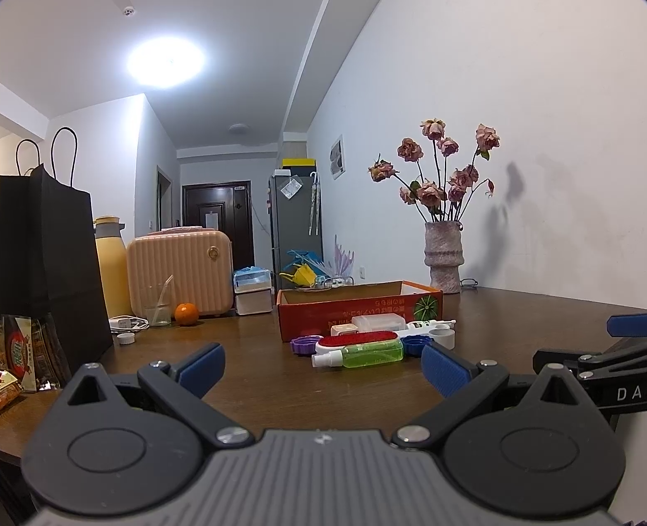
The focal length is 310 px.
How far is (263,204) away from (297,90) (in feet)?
8.12

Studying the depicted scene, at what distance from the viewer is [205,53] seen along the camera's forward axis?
2.16 meters

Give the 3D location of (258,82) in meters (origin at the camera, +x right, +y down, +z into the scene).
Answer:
(-0.700, -1.931, 2.858)

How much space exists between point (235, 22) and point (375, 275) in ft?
7.41

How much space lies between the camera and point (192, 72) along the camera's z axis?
7.988ft

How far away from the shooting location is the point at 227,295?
804 millimetres

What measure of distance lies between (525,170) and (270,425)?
38.57 inches

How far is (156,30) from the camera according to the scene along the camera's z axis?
5.426 ft

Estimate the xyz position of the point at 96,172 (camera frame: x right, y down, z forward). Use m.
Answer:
(-2.331, -0.940, 2.444)

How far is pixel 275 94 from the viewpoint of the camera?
10.402ft

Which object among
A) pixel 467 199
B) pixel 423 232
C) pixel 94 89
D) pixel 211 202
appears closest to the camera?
pixel 467 199

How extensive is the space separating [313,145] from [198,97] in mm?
1540

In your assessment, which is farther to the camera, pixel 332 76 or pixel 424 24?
pixel 332 76

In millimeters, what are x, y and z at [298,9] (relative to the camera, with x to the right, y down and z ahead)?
(-190, -1914, 1744)

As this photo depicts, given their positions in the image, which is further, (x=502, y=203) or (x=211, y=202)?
(x=211, y=202)

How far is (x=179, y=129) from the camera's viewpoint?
3.73 meters

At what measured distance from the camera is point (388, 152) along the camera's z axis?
175.5 centimetres

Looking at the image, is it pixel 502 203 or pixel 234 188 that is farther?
pixel 234 188

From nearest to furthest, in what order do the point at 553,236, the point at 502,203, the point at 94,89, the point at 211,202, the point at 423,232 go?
the point at 553,236 < the point at 502,203 < the point at 423,232 < the point at 94,89 < the point at 211,202

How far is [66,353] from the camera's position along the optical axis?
1.038 feet

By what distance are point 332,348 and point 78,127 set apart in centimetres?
370.7

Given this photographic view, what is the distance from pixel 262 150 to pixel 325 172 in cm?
215.6

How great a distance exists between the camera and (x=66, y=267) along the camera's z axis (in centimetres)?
37.0
